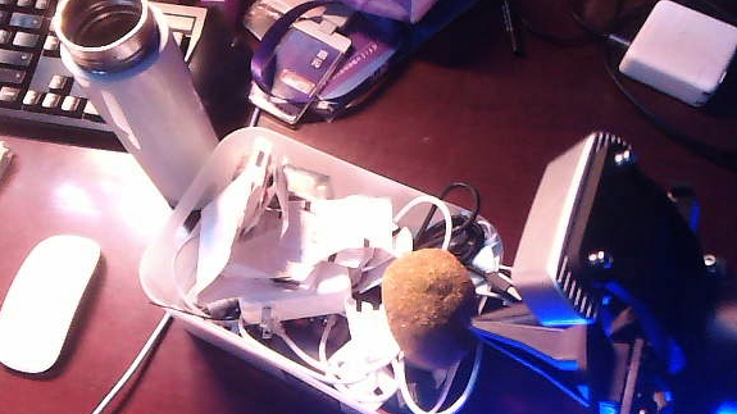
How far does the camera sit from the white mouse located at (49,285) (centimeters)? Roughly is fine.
about 48 cm

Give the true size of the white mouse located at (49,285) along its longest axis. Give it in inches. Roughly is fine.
about 5 in

